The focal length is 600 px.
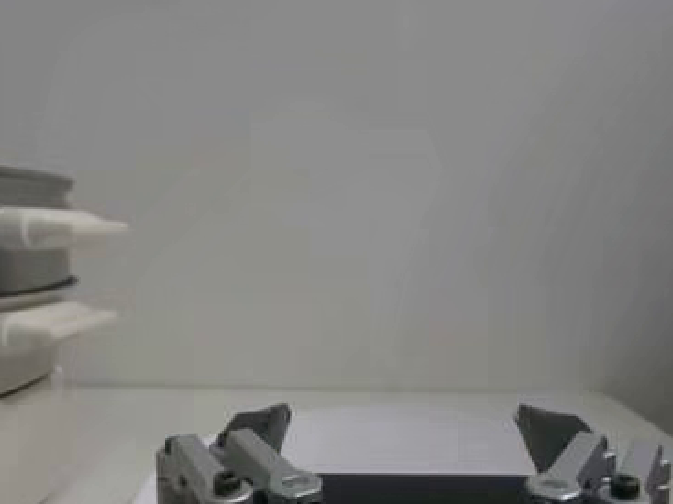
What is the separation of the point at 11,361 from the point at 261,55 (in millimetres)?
437

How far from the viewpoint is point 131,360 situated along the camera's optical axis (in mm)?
706

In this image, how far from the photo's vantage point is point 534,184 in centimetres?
67.7

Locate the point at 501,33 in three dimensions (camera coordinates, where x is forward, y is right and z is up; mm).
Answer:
(666, 185, 242)

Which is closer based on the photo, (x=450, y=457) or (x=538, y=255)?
(x=450, y=457)

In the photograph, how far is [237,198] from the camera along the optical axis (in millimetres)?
691

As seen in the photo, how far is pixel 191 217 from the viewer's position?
2.277ft

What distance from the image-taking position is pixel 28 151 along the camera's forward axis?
2.286 ft

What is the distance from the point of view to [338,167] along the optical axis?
2.243ft

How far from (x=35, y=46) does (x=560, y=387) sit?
27.97 inches

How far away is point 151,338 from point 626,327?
1.827 feet

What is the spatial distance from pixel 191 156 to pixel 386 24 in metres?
0.26

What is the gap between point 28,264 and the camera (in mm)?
369

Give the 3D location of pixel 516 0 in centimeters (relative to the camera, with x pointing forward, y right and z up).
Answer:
(66.2, 20.0, 27.8)

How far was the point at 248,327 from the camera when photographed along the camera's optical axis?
70.0cm

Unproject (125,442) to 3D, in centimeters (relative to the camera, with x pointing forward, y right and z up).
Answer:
(52.8, -18.3, -16.6)

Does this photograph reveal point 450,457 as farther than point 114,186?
No

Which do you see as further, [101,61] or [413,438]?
[101,61]

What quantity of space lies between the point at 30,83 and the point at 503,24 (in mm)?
528

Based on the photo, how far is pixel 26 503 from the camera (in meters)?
0.38

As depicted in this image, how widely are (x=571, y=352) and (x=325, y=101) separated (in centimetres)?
40.8
